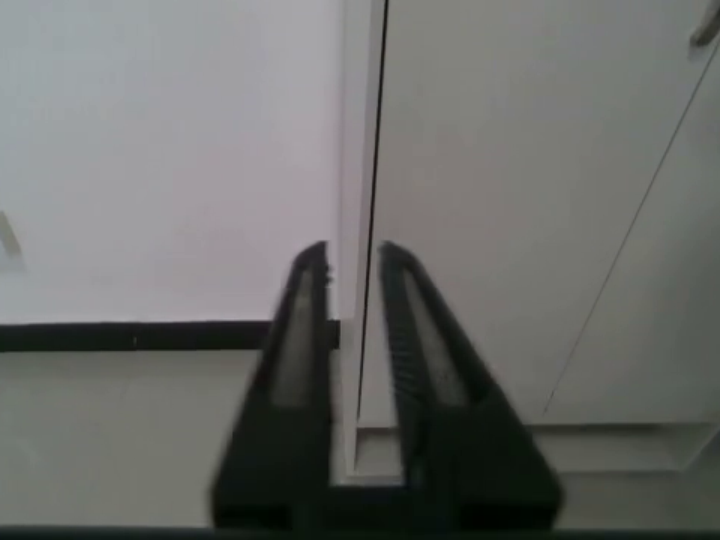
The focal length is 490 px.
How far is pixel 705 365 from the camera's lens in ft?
1.773

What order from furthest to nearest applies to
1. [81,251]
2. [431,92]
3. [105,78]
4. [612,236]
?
[81,251], [105,78], [612,236], [431,92]

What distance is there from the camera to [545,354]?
52.3cm

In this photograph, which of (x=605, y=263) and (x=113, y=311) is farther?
(x=113, y=311)

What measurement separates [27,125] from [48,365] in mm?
376

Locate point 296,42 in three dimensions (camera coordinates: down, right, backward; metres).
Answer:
(-0.247, -0.071, -0.533)

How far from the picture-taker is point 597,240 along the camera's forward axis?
0.435 meters

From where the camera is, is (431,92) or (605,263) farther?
(605,263)

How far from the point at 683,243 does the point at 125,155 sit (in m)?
0.591

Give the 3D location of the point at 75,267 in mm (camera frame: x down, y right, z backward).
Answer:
(-3, -405, -663)

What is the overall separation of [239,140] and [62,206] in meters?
0.255

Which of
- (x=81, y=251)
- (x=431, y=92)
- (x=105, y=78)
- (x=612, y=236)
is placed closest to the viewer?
(x=431, y=92)

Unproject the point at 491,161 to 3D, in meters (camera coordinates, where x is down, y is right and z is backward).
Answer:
(-0.081, 0.096, -0.376)

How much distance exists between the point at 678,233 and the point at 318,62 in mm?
386

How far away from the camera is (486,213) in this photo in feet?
1.327

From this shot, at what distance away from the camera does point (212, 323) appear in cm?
74.2

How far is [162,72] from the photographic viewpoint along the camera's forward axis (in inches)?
21.10

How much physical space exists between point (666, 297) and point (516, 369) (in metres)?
0.153

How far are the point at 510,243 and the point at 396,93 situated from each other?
0.552 ft

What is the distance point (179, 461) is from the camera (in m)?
0.633

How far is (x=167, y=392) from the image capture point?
2.324ft

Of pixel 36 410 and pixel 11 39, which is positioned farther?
pixel 36 410

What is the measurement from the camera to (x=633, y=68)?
351mm
